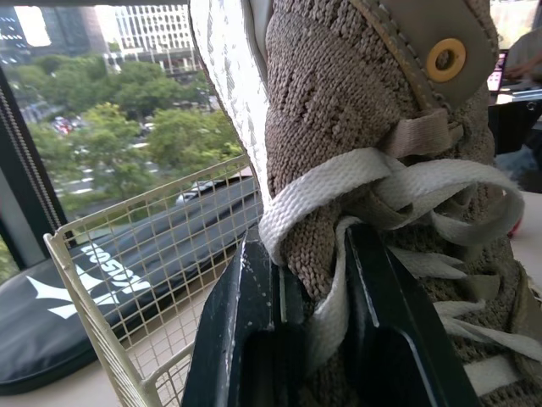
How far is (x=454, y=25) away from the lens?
7.4 centimetres

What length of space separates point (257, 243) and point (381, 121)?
1.47 inches

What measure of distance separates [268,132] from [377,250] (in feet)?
0.12

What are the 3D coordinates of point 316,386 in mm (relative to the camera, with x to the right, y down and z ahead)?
(8, 35, 64)

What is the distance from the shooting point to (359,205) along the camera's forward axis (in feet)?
0.25

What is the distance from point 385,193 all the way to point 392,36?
34 mm

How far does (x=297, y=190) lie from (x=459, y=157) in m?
0.05

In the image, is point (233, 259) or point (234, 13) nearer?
point (233, 259)

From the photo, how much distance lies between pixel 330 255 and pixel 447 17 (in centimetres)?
5.9

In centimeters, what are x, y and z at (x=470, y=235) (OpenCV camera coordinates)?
(4.9, 0.8, 8.4)

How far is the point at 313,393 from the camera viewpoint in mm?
64

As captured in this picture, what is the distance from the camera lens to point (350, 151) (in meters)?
0.07

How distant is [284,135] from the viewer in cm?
7.4

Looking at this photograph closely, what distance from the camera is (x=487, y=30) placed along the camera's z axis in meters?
0.08

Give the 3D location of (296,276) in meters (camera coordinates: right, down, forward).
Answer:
(0.004, 0.014, 0.065)

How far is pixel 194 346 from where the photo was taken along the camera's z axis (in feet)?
0.20

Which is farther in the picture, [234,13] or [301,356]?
[234,13]

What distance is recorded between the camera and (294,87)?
74 millimetres

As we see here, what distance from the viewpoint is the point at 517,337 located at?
0.272 feet
